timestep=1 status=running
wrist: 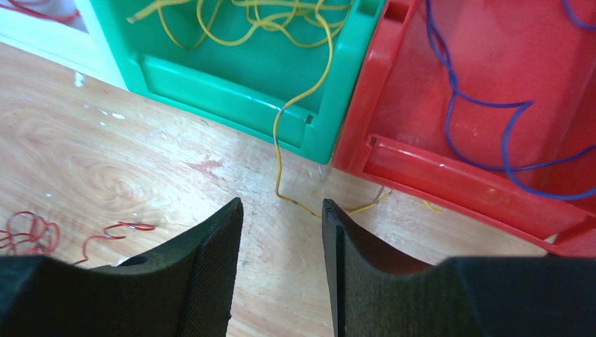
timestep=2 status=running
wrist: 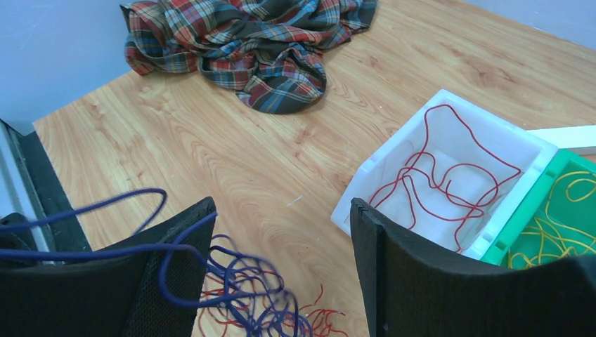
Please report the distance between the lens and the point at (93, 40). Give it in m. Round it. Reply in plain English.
Somewhere near 0.49 m.
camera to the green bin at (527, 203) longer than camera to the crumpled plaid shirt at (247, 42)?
no
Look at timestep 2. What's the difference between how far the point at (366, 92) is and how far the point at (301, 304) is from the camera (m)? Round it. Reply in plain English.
It's 0.15 m deeper.
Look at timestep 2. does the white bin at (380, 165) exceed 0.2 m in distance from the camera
yes
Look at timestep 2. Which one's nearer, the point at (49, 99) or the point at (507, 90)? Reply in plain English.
The point at (507, 90), it seems.
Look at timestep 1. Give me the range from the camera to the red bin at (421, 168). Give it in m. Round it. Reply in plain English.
It's 0.13 m away.
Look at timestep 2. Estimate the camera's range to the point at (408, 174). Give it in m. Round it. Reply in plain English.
Maybe 0.35 m.
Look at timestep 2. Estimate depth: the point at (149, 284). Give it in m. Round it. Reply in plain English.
It's 0.08 m away.
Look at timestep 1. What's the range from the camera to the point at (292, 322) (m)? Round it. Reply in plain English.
Somewhere near 0.19 m.
